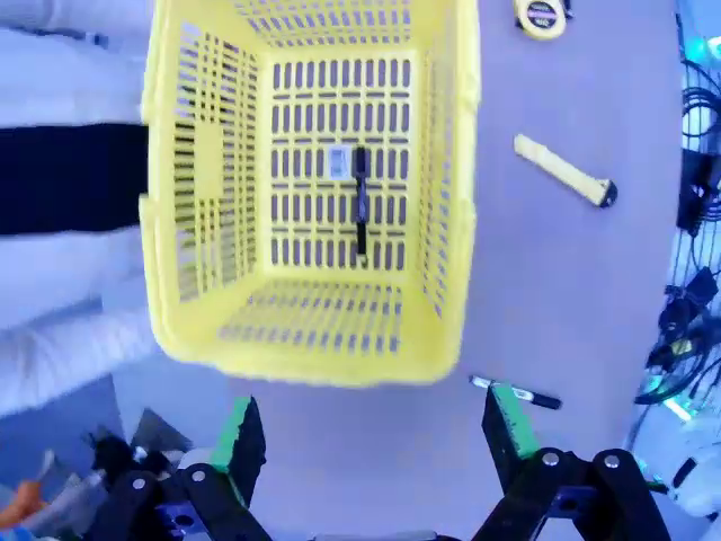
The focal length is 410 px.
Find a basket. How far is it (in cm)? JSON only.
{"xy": [264, 89], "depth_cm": 44.3}
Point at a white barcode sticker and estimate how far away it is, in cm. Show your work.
Position in the image: (339, 152)
Opposite edges: (339, 145), (339, 179)
Apparent size = 179 - 145 = 34 px
Actual size: about 3.9 cm
Distance = focal length * actual size / apparent size = 410 * 3.9 / 34 = 47.0 cm
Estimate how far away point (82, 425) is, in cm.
177.9
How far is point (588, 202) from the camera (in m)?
0.43
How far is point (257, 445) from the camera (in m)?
0.13
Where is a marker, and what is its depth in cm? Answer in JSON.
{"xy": [536, 399], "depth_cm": 49.2}
